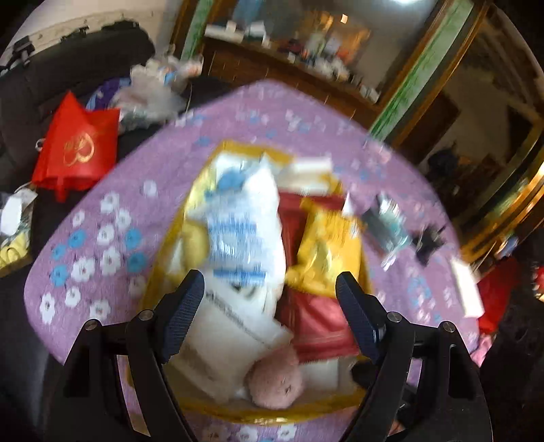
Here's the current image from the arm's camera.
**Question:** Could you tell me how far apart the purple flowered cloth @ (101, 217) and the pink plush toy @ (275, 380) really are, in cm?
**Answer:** approx. 20.6 cm

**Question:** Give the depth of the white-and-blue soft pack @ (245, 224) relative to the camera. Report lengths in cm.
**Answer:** approx. 14.0 cm

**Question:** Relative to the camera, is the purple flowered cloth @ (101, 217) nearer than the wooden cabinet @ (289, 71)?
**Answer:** yep

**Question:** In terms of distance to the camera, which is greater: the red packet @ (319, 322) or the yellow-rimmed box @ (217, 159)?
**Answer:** the yellow-rimmed box

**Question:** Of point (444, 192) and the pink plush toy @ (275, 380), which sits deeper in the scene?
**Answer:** point (444, 192)

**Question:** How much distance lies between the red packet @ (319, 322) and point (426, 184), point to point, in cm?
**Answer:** approx. 94.1 cm

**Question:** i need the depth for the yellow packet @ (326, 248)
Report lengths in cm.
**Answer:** approx. 15.3 cm

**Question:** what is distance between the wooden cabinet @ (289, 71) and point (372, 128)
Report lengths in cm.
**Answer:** approx. 69.2 cm

